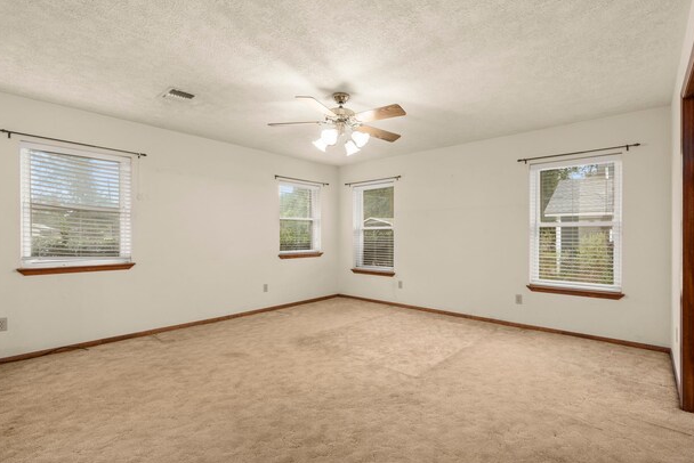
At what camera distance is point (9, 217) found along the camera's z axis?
3470mm

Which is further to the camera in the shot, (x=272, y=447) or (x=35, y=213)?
(x=35, y=213)

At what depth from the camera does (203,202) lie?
4.90 m

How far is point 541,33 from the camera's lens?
7.67ft

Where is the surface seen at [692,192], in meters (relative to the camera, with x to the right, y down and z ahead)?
(2.36, -0.27, 2.41)

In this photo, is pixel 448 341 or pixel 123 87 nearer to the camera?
pixel 123 87

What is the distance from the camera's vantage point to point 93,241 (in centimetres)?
401

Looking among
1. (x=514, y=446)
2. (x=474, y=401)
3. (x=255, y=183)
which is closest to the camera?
(x=514, y=446)

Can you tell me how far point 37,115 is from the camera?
3620mm

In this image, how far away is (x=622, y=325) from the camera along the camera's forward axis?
3.85 m

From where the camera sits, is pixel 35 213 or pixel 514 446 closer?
pixel 514 446

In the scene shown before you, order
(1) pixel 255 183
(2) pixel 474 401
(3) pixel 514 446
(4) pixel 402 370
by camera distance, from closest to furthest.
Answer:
1. (3) pixel 514 446
2. (2) pixel 474 401
3. (4) pixel 402 370
4. (1) pixel 255 183

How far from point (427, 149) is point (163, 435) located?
478 cm

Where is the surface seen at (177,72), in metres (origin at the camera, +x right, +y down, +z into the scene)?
(-1.36, -1.28, 2.93)

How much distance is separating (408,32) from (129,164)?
3.56 m

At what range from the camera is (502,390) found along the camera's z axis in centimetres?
273

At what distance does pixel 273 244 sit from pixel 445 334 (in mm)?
2970

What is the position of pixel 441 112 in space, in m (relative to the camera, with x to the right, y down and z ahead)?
(1.01, -1.28, 3.84)

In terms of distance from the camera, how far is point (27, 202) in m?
3.58

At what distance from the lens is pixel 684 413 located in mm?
2342

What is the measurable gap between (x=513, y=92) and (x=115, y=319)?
190 inches

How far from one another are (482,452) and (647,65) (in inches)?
122

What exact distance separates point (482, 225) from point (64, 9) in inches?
184
